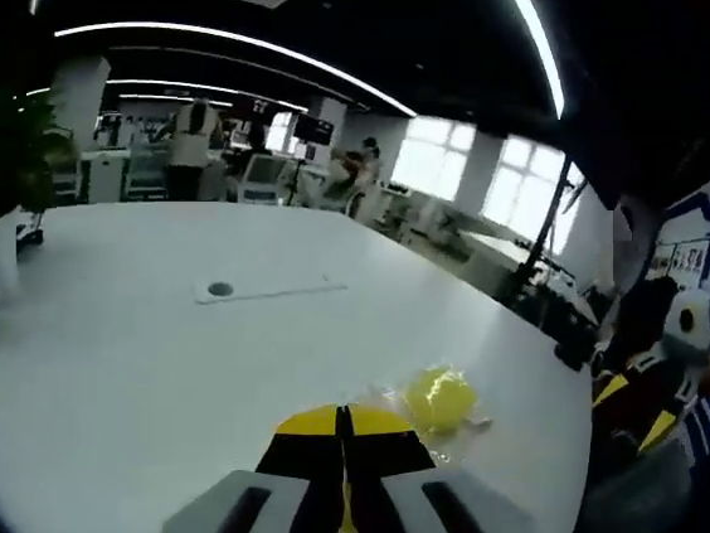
### Taking depth into account, what's the distance between the spot at pixel 157,117 and the spot at pixel 165,334?
608.9 cm

### I'm trying to tell which is farther from the camera, the spot at pixel 165,334 or the spot at pixel 268,224.
the spot at pixel 268,224

### Report the depth value at the spot at pixel 553,361.
47.7 cm

### Between the spot at pixel 553,361 and the spot at pixel 184,253, how far is it?
84.9 cm

### Would the spot at pixel 152,232 be farther from the viewpoint than the spot at pixel 305,83?
nope

### Depth estimate for the spot at pixel 157,117, please.
375.3 cm

